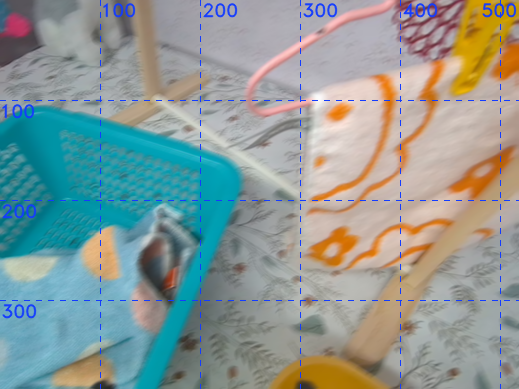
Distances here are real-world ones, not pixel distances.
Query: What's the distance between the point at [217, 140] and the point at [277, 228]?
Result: around 0.158 m
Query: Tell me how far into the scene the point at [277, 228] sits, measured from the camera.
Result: around 0.407 m
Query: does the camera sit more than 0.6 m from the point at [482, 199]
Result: no
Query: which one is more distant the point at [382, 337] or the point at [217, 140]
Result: the point at [217, 140]
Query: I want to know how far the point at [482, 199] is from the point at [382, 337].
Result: around 0.140 m
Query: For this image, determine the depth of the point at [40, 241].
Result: around 0.343 m
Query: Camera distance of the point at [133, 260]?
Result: around 0.217 m
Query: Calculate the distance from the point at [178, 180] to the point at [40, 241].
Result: around 0.182 m
